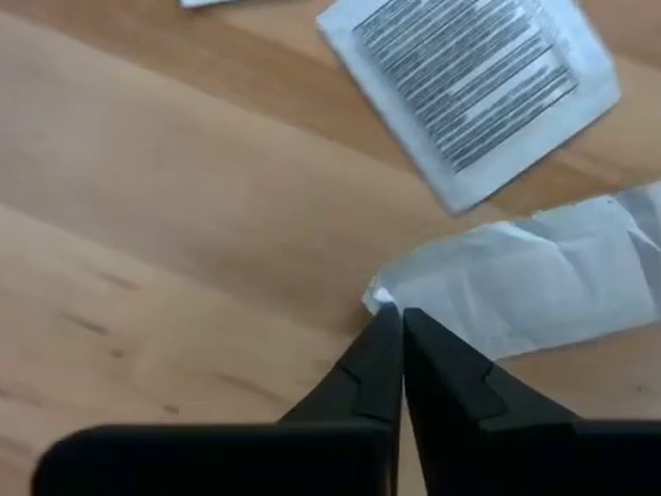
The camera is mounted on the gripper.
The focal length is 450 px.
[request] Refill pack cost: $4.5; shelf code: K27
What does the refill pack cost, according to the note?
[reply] $4.5
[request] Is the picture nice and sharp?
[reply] No, it's rather soft and blurry.
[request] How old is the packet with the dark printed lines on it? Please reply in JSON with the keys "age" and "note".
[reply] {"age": null, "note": "The packet's age can't be told from the photo."}
[request] Work out how far the pale strip packet at (576, 281) is from the camera's viewpoint.
[reply] Approx. 105 mm.
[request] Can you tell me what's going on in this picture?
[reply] A black two-fingered gripper points at the end of a crumpled whitish strip on a wooden surface, with a pale packet covered in dark printed lines lying nearby.
